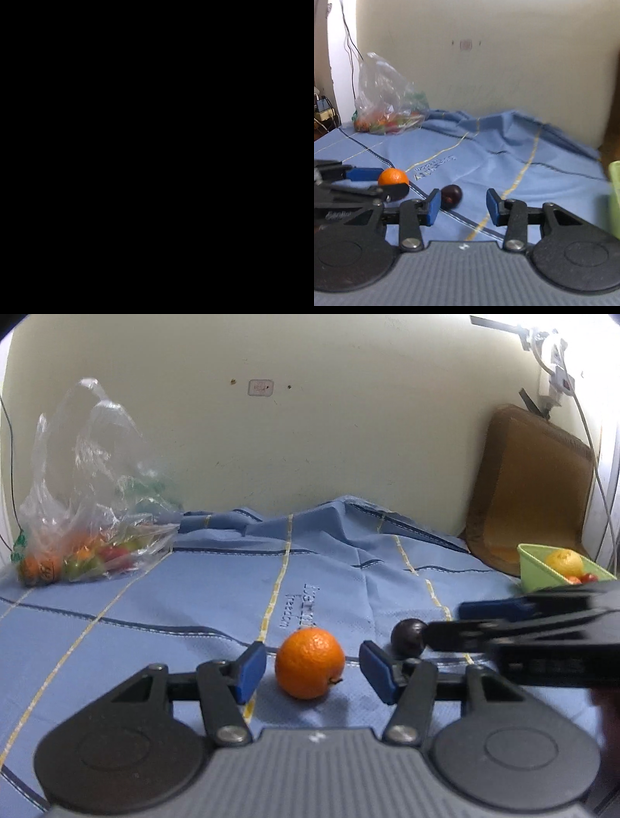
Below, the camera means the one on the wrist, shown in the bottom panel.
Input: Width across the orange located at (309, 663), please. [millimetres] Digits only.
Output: 42
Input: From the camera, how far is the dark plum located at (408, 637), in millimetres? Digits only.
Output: 188
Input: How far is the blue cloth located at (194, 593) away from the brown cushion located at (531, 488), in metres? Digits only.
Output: 0.563
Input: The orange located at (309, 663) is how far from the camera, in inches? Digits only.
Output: 5.8
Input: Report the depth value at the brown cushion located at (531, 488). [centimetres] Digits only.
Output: 40.5
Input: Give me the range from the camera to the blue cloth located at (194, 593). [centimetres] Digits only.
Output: 25.3
